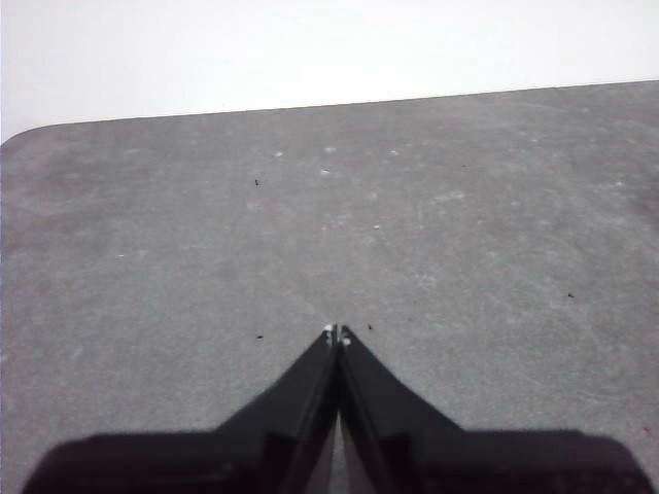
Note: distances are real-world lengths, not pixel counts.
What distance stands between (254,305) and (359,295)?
7.6cm

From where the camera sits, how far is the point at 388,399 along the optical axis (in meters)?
0.089

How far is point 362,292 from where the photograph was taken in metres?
0.344

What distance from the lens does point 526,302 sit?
329 mm

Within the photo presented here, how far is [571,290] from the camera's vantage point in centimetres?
33.9

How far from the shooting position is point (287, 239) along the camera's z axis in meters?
0.409

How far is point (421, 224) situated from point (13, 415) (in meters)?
0.326

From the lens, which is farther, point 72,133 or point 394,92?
point 394,92

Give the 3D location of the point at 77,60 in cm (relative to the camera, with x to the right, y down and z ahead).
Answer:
(-36.1, -26.2, 65.5)

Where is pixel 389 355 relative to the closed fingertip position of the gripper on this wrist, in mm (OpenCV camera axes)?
(32, 37, 166)

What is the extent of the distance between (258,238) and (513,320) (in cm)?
21.8

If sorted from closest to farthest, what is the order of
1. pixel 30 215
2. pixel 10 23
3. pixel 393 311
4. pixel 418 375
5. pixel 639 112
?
pixel 418 375
pixel 393 311
pixel 30 215
pixel 10 23
pixel 639 112

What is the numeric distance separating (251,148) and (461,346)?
40.4 cm

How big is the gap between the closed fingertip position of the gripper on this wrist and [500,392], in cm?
17.6

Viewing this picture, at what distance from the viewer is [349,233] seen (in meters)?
0.417

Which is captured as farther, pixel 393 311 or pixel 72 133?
pixel 72 133

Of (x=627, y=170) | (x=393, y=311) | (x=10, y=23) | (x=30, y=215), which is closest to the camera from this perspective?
(x=393, y=311)

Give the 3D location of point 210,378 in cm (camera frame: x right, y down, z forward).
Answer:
(-7.5, 7.8, 27.8)

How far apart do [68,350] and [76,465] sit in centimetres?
28.8

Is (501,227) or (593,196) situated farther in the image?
(593,196)

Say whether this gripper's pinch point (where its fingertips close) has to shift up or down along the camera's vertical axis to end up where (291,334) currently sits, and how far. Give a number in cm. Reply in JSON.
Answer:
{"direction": "down", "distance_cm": 2.8}

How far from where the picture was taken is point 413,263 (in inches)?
14.70

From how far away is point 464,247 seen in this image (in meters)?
0.392

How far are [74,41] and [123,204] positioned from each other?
12.82 inches

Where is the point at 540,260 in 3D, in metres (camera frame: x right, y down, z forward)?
(0.161, 0.011, 0.371)

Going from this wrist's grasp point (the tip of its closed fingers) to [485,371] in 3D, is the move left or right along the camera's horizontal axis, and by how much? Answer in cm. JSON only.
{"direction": "right", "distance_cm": 8.7}

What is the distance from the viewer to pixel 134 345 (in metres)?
0.302
